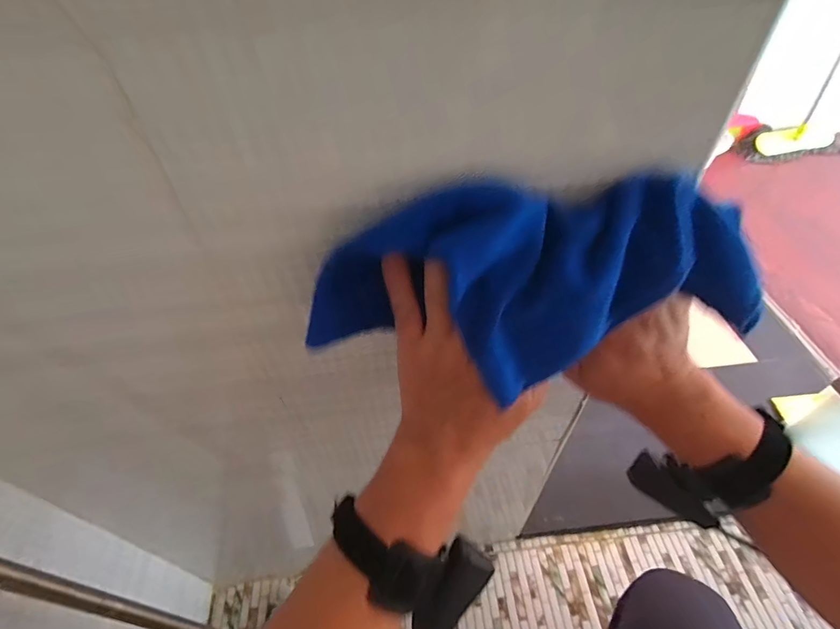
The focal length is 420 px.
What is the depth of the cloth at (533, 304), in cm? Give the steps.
Endpoints: (312, 299), (761, 284)
True size ≈ 27.3 cm
Size in the image = √((761 - 312)² + (299 - 284)²) = 449 px
Distance from the camera = focal length · true size / size in the image = 420 · 27.3 / 449 = 25.5 cm
